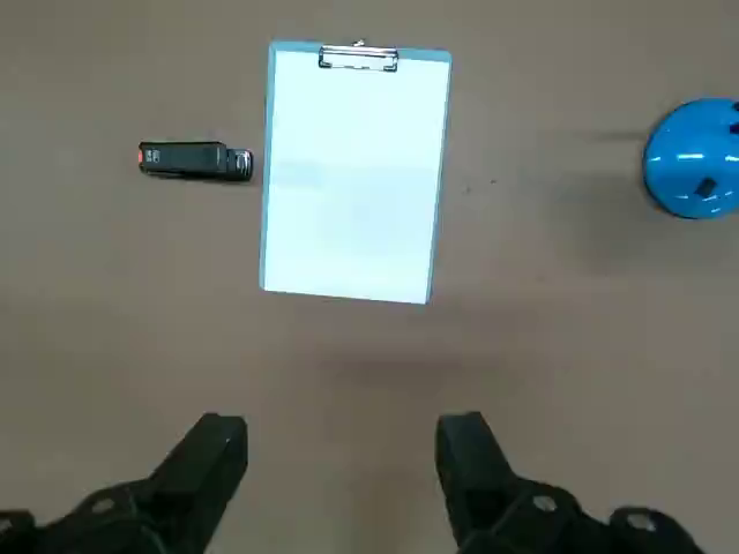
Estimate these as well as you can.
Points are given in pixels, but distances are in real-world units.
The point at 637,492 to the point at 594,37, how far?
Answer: About 58.7cm apart.
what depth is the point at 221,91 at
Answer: I'd say 55.0cm.
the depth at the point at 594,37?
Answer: Somewhere near 51.9cm.
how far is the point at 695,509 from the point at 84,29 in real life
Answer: I get 100.8cm.
